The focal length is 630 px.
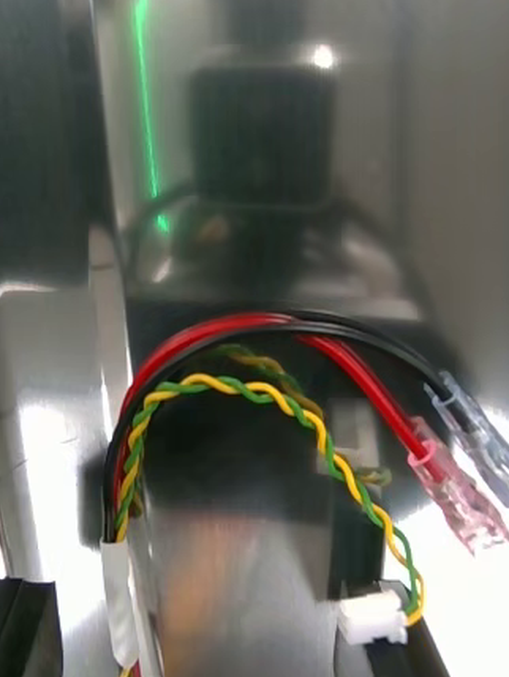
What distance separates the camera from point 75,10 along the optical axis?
82mm

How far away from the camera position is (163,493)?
0.109 m

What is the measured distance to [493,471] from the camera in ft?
0.324

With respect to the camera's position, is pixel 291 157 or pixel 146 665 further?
pixel 146 665

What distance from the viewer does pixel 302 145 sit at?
8.8 centimetres

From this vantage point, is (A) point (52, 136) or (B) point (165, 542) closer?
(A) point (52, 136)

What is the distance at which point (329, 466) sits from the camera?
4.08 inches

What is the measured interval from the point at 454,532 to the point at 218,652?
51 mm

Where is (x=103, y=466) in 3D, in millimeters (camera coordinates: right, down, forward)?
(-26, 22, 107)

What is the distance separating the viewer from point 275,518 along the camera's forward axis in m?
0.111

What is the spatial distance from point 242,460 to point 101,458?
0.024 metres

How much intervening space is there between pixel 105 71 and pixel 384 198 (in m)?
0.044

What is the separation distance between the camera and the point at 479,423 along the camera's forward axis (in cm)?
9.9

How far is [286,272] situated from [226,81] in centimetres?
2.9

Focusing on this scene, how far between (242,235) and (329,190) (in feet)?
0.047

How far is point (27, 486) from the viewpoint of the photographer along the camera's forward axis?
0.109 meters

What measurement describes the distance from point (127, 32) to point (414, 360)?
0.208 feet

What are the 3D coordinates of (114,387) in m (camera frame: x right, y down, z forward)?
(-0.023, 0.008, 0.102)

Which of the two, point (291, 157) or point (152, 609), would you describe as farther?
point (152, 609)

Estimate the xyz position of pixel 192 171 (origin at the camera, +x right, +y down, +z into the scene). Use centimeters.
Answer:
(-0.9, -2.5, 9.0)

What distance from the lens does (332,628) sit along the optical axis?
0.117 m
